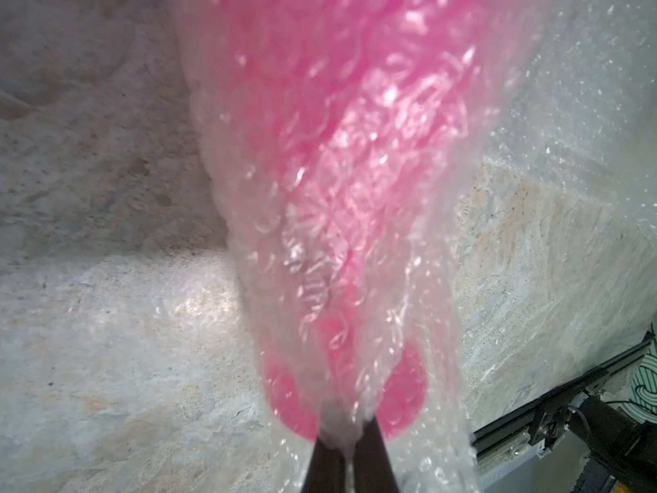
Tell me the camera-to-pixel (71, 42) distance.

0.092 meters

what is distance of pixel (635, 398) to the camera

0.557 meters

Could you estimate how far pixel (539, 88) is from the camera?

0.172 meters

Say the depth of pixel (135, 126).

0.105 meters

